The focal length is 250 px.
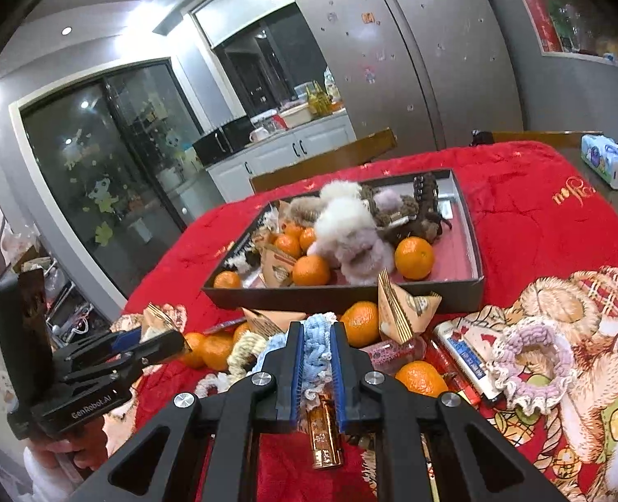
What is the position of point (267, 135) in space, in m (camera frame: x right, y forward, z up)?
(-0.322, 1.807, 0.903)

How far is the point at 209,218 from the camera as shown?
67.7 centimetres

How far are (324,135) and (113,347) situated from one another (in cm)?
170.6

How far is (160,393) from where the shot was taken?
0.230 m

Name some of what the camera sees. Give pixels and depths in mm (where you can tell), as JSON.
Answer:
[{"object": "light blue crocheted scrunchie", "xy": [317, 347], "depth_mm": 112}, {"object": "gold lighter", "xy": [326, 442], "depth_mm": 134}, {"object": "lilac scrunchie", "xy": [529, 368]}, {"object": "triangular packet", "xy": [401, 310], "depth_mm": 150}]

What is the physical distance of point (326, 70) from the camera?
1.504 m

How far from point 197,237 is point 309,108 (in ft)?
4.618

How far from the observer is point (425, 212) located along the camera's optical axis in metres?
0.247

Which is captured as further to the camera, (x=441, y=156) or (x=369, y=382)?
(x=441, y=156)

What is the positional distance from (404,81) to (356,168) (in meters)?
0.790

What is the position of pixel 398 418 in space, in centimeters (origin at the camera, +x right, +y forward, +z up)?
(2.3, 5.2, -4.3)

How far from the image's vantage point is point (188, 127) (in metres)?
2.006

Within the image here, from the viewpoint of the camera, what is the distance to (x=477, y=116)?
34.32 inches

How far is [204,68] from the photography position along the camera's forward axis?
1.741 m

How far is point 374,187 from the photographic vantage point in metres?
0.359

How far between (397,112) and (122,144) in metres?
1.855

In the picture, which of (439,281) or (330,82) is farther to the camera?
(330,82)

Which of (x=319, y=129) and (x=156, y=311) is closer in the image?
(x=156, y=311)
